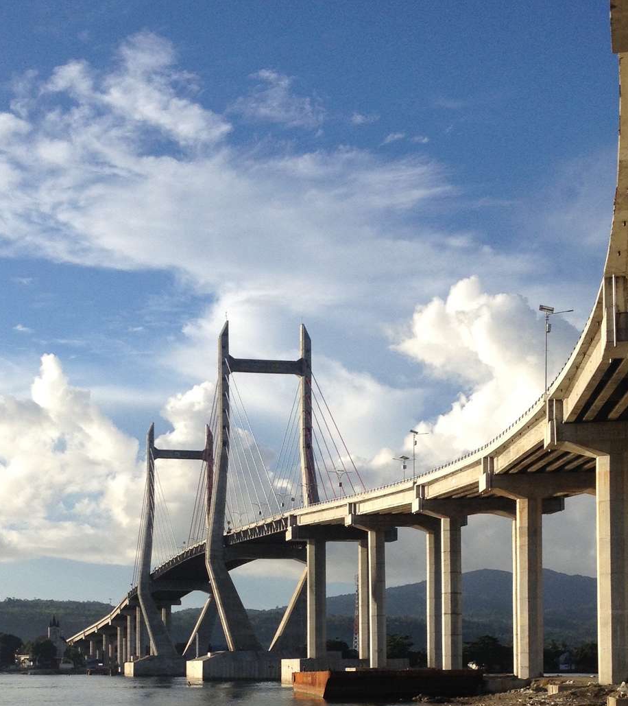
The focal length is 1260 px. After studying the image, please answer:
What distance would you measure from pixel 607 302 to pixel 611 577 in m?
22.2

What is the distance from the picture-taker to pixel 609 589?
59.0 meters

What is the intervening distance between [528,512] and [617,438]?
1994 centimetres

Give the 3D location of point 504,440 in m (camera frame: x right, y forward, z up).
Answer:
(10.79, 70.95, -4.98)

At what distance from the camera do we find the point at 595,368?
155 feet

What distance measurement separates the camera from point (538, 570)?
78084 millimetres

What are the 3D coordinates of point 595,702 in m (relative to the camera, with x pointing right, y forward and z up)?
(11.45, 50.54, -14.19)

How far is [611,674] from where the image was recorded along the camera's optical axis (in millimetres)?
59582

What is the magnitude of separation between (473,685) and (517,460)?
14.4 metres

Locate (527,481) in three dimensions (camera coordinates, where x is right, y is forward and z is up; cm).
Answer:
(1328, 7769, -801)

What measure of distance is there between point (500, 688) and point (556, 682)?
8.76 meters

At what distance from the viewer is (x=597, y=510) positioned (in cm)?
6000

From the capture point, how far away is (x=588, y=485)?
77.2 meters

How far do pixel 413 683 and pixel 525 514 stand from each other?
12468 millimetres

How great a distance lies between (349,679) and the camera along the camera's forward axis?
78.4 metres

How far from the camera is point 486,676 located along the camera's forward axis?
247 feet

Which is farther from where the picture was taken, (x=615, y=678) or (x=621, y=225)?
(x=615, y=678)

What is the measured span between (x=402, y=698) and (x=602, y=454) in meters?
25.1

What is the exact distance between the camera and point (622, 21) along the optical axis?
19328 millimetres
